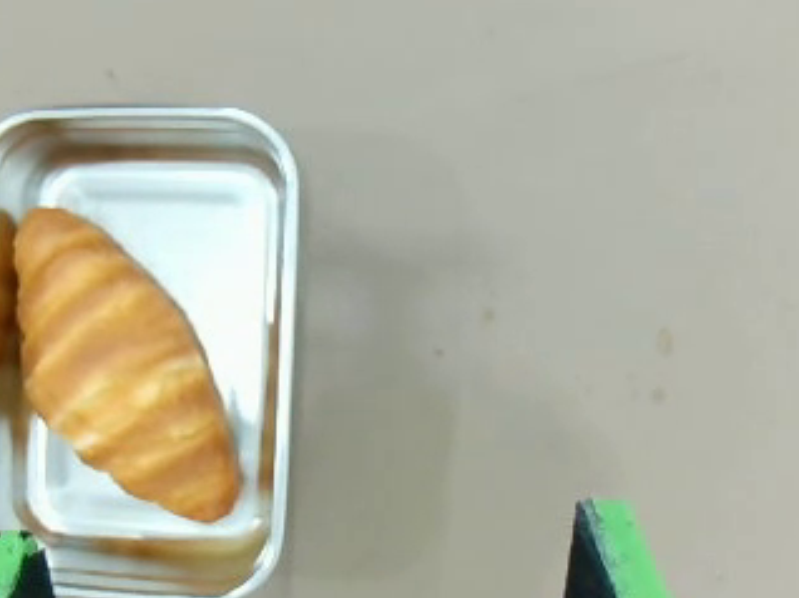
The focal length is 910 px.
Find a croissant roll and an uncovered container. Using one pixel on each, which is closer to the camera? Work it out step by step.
Croissant roll: pixel (111, 358), depth ≈ 34.8 cm
Uncovered container: pixel (189, 184), depth ≈ 38.5 cm
Depths: 34.8 < 38.5
Closer to the camera: croissant roll
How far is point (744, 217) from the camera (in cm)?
37.6
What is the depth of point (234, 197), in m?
0.384
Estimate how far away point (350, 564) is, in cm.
38.6
